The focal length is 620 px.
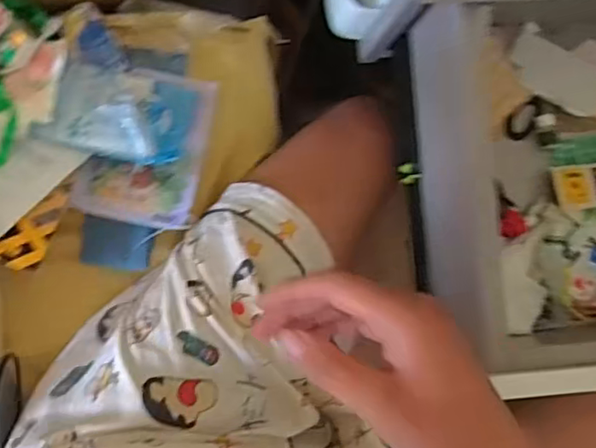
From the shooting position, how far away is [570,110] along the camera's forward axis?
0.63 metres

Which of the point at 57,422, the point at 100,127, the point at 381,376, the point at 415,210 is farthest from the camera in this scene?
the point at 415,210

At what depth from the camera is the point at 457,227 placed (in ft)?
1.80

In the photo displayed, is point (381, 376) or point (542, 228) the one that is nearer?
point (381, 376)

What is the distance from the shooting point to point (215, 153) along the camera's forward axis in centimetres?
61.2

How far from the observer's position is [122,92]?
1.899ft

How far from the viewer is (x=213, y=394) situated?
0.51 m

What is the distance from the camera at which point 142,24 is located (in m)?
0.60

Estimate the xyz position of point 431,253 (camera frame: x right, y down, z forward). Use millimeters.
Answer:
(125, 29, 597)

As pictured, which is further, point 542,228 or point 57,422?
point 542,228

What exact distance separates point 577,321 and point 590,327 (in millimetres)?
37

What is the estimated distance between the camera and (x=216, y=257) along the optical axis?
0.54 metres

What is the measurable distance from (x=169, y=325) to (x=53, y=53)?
0.27m

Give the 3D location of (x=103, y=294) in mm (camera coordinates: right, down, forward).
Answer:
(-195, 71, 601)

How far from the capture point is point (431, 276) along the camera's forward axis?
1.965 ft

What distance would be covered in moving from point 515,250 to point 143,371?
14.55 inches

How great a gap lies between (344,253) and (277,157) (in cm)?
11.9

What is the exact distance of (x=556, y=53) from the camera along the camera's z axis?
634 mm

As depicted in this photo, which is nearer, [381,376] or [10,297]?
[381,376]

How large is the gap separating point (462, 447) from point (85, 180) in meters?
0.42

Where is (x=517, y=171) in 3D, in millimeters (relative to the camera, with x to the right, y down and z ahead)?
(212, -50, 627)

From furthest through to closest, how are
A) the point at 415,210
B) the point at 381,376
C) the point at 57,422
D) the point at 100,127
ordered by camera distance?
the point at 415,210, the point at 100,127, the point at 57,422, the point at 381,376
